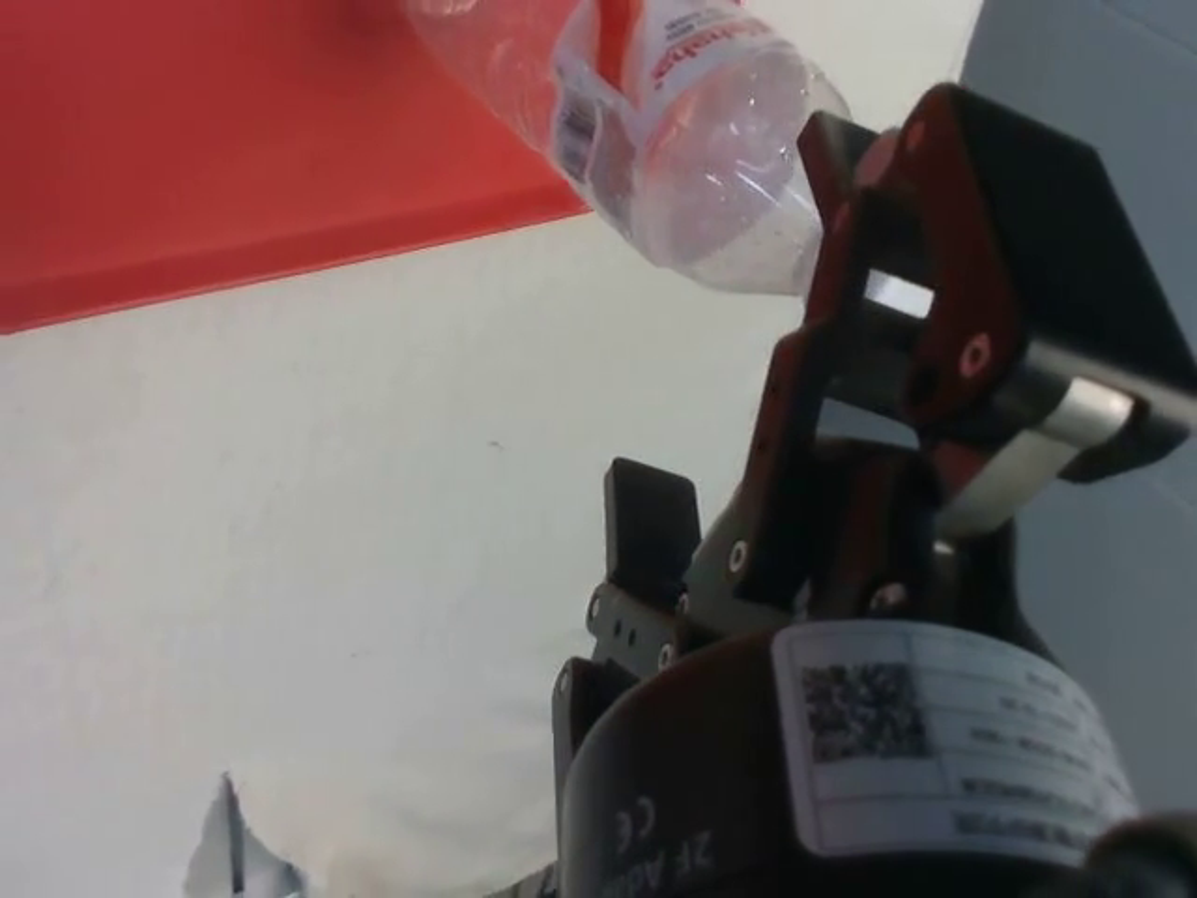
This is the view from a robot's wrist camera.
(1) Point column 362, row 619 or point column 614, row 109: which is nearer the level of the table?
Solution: point column 362, row 619
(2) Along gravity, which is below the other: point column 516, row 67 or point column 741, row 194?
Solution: point column 516, row 67
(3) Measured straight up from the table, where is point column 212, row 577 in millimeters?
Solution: 0
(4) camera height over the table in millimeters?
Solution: 358
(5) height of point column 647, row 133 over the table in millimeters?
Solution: 153
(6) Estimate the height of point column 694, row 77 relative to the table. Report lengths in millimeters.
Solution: 156
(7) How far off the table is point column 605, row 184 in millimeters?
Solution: 139
